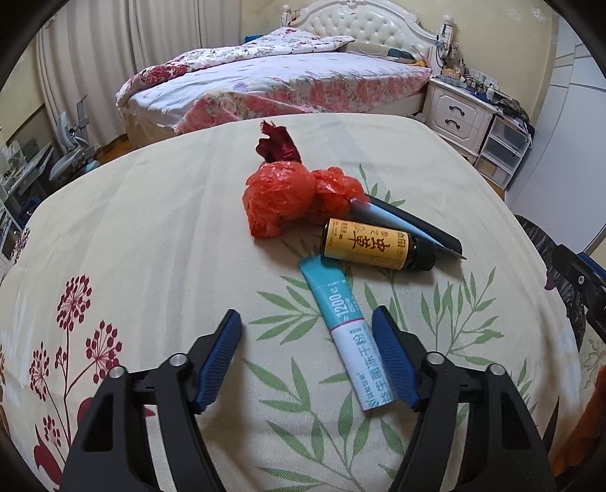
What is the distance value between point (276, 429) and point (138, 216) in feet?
0.664

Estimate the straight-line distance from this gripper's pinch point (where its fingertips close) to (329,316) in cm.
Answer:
1.8

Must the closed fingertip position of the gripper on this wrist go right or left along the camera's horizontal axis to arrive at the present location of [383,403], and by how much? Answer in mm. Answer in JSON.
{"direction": "right", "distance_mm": 36}

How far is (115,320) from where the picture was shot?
0.375 feet

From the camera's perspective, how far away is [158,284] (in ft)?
0.435

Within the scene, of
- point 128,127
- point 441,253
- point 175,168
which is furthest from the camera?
point 128,127

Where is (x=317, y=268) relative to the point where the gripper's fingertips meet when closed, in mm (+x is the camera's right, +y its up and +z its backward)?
(7, 27, -8)

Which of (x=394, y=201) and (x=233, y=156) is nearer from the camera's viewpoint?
(x=394, y=201)

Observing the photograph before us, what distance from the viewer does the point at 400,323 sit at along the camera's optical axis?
0.120 meters

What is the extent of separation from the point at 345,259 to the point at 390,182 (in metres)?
0.104

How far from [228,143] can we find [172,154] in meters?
0.074

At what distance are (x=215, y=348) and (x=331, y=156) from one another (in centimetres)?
20.0

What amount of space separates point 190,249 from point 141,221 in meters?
0.073

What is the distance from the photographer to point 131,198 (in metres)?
0.188

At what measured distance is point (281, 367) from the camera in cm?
10.7

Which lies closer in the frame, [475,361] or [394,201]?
[475,361]

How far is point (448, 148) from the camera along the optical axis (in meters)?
0.247

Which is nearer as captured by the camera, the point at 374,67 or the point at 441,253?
the point at 441,253

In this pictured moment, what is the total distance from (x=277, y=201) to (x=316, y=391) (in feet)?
0.334

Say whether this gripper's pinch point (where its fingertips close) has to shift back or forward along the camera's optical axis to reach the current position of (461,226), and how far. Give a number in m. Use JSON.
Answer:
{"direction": "forward", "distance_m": 0.033}

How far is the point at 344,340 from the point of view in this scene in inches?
4.26

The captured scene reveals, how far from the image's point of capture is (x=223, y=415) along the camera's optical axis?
8.9 centimetres

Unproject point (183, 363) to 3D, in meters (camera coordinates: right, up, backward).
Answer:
(-0.044, -0.039, -0.068)

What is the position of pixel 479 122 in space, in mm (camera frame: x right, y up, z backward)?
(1216, 930, -1085)

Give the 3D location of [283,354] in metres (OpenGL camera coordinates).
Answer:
(-0.012, -0.051, -0.111)

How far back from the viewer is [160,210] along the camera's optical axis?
0.174m

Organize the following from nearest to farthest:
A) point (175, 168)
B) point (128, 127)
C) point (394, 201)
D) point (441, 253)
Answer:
point (441, 253) < point (394, 201) < point (175, 168) < point (128, 127)
